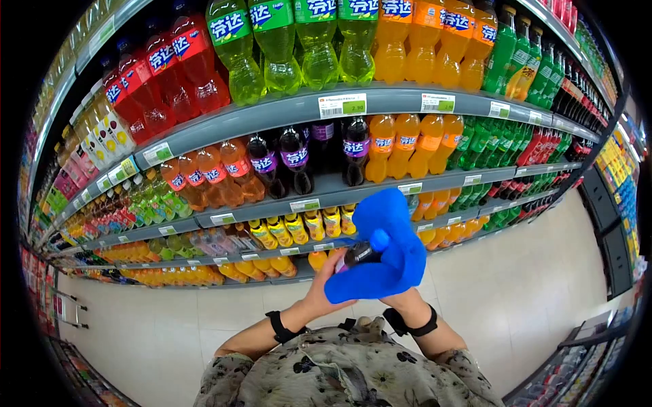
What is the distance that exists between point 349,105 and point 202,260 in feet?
3.12

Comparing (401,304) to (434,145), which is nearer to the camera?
(401,304)

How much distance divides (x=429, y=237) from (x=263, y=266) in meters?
0.90

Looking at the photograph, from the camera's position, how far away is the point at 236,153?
1.369 ft

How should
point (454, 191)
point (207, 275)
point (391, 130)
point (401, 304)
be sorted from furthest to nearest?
1. point (207, 275)
2. point (454, 191)
3. point (391, 130)
4. point (401, 304)

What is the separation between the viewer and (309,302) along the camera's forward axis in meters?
0.36

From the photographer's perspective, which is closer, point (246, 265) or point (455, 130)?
point (455, 130)

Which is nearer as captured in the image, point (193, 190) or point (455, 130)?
point (455, 130)

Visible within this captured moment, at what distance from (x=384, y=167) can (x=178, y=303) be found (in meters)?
1.67

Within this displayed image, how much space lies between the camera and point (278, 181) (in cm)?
51.3

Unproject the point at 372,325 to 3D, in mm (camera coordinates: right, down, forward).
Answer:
(90, 284, 444)

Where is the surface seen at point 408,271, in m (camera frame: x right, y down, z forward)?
(0.093, 0.080, 0.243)

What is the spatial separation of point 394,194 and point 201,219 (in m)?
0.56

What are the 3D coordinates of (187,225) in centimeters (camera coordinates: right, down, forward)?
(-47.6, 5.3, 55.1)

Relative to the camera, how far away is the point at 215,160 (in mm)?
413

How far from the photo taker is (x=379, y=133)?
425 mm

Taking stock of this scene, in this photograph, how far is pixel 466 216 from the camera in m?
0.94

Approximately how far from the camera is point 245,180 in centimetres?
48.6

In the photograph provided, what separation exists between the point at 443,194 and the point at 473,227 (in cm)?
51.9

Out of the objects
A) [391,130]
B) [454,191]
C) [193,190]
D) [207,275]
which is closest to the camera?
[391,130]

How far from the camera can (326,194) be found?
22.25 inches

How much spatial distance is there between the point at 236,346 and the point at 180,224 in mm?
453

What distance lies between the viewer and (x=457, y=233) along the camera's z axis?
1.06m
